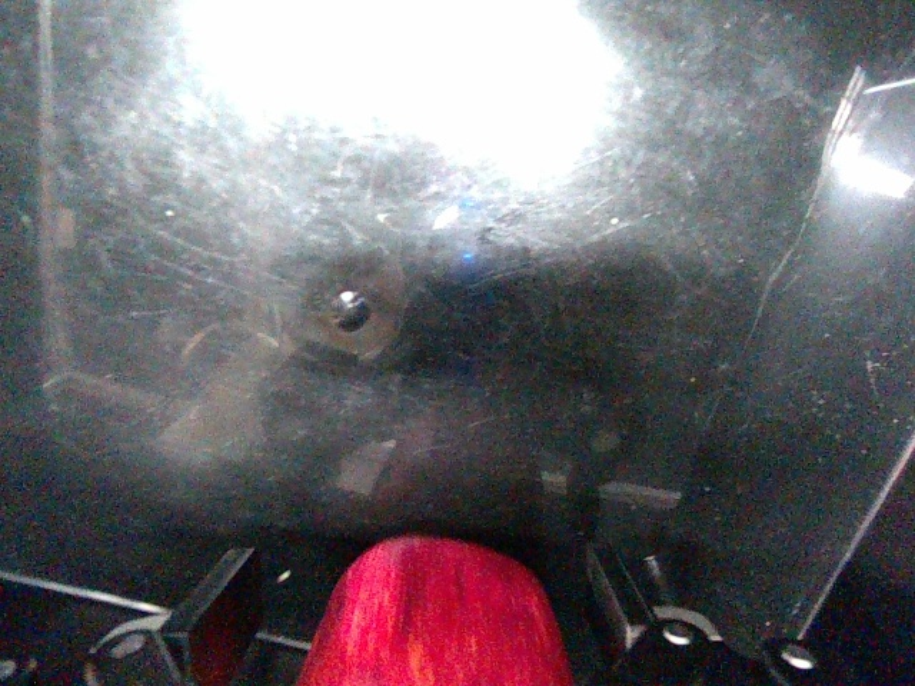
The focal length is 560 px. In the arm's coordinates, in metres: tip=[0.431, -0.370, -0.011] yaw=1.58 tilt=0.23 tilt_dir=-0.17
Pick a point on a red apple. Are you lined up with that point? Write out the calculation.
Red apple: pixel (429, 622)
Spot straight below the gripper: (427, 558)
Gap right in the picture ≈ 0.005 m
Gap up in the picture ≈ 0.015 m (measured in the arm's xy plane; from this camera angle, the point appears below the landing spot)
Picture right, in the arm's axes = (cos(yaw), sin(yaw)) = (cos(1.58), sin(1.58)) = (-0.009, 1.000)
Picture up, in the arm's axes = (-sin(yaw), cos(yaw)) = (-1.000, -0.009)
Move = gap right × picture right + gap up × picture up = 0.005 × (-0.009, 1.000) + 0.015 × (-1.000, -0.009) = (-0.015, 0.005) m
Goal = tip + move = (0.431, -0.370) + (-0.015, 0.005) = (0.416, -0.365) m
Distance to move = √((-0.015)² + 0.005²) = 0.016 m
Lined up (within 0.02 m)? 0.016 < 0.02, so yes
